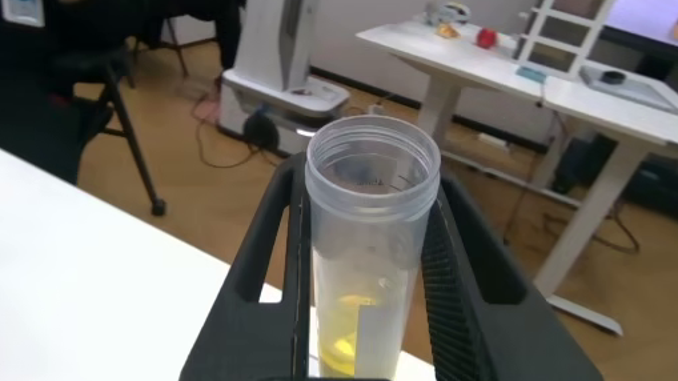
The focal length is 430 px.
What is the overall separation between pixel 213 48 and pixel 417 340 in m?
2.76

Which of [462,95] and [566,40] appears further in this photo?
[462,95]

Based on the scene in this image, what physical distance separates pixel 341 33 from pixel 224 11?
42.22 inches

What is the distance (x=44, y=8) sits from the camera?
2.949 ft

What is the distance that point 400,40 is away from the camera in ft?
4.78

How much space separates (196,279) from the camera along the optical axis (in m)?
0.37

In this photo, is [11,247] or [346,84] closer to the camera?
[11,247]

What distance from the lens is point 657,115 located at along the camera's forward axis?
1377 mm

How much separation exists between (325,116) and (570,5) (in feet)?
3.39

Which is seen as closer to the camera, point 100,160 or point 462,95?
point 100,160

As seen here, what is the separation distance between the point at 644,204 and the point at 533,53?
1576 millimetres

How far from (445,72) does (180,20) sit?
2.40 metres

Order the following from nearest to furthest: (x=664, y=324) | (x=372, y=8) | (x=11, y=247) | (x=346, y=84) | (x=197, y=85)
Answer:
(x=11, y=247) < (x=664, y=324) < (x=197, y=85) < (x=372, y=8) < (x=346, y=84)

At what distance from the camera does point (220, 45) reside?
2.47 metres

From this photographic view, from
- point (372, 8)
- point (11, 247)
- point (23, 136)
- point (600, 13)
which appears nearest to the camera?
point (11, 247)

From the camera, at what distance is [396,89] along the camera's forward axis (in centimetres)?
318.0

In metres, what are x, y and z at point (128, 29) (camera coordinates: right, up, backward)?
(-0.485, 0.370, -0.982)

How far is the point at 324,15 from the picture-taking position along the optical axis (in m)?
3.14

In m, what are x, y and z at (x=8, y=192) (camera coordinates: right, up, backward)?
(-0.321, -0.002, -0.409)

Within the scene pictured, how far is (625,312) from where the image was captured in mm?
1652

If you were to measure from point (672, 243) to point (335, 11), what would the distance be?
2.48 meters

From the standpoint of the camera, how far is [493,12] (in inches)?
105.64

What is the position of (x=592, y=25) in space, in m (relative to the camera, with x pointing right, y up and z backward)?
(0.854, 0.555, -1.469)
